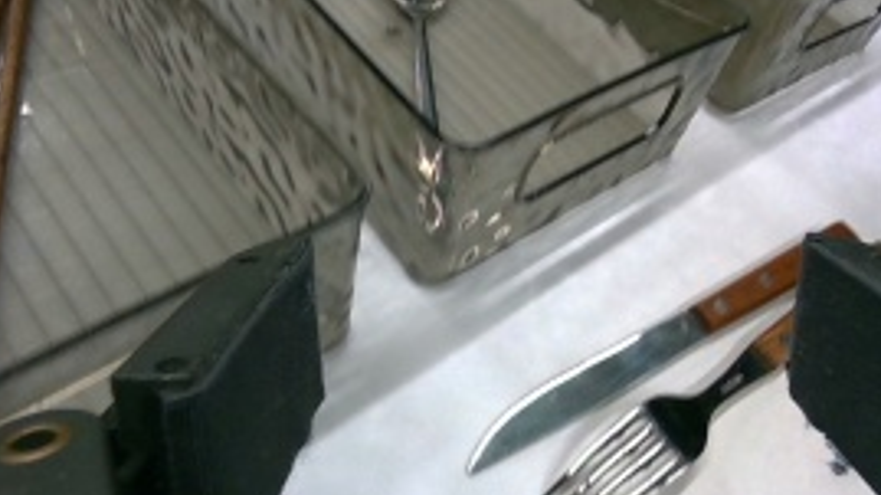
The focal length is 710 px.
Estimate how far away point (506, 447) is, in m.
0.23
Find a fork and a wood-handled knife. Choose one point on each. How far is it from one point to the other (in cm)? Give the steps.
Fork: at (633, 460), depth ≈ 22.8 cm
Wood-handled knife: at (614, 368), depth ≈ 25.7 cm
Difference in the image plane ≈ 2.4 cm
Depth difference = 25.7 - 22.8 = 2.9 cm
Straight-line distance = √(difference in the image plane² + depth difference²) = √(2.4² + 2.9²) = 3.8 cm
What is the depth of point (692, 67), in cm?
27.4
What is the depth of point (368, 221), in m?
0.27
